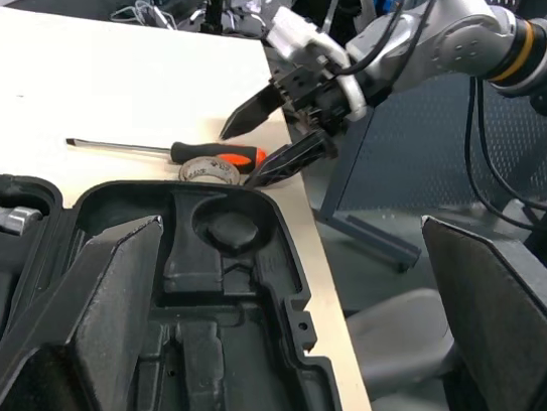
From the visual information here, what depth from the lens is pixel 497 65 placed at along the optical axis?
33.5 cm

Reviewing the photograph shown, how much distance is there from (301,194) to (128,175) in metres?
0.149

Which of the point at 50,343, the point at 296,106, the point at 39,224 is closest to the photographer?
the point at 50,343

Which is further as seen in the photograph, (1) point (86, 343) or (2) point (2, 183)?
(2) point (2, 183)

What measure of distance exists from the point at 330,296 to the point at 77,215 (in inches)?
6.83

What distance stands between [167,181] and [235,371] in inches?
5.60

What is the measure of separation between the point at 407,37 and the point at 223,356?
10.67 inches

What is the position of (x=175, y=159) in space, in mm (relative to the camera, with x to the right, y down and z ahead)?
(-87, -41, 354)

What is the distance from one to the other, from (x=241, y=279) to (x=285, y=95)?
16.6 centimetres

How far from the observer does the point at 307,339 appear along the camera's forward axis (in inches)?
8.32

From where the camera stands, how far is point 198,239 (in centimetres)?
26.0

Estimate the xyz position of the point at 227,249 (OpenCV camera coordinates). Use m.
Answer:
(-0.031, 0.029, 0.267)

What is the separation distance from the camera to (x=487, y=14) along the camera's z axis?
30.0 centimetres

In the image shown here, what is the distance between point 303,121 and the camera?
1.142 ft

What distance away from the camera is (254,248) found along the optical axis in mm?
270

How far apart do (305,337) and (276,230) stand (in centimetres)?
8.7

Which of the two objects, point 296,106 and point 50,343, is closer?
point 50,343

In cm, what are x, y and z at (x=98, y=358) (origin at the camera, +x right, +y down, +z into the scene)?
(-2.8, 2.5, 6.3)

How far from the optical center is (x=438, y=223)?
0.096m

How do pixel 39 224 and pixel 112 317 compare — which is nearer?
pixel 112 317

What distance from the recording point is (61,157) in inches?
13.33

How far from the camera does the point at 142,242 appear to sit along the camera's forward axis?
3.45 inches

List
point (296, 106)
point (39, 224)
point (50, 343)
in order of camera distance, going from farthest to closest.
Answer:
1. point (296, 106)
2. point (39, 224)
3. point (50, 343)
